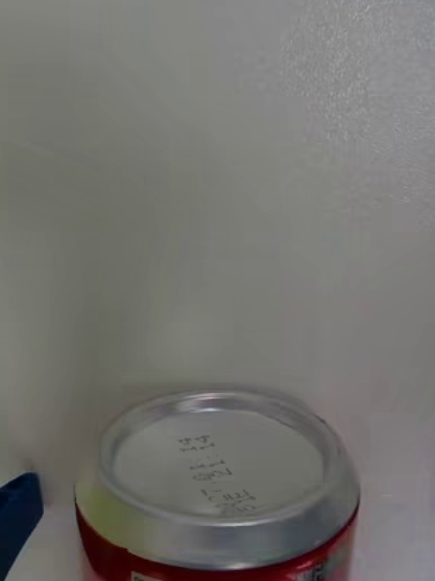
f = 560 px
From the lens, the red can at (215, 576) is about 3.1 inches away.
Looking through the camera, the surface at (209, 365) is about 5.0 inches away.
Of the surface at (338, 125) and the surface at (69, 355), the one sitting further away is the surface at (69, 355).
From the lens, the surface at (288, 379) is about 4.9 inches away.
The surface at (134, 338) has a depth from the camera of 5.0 inches.
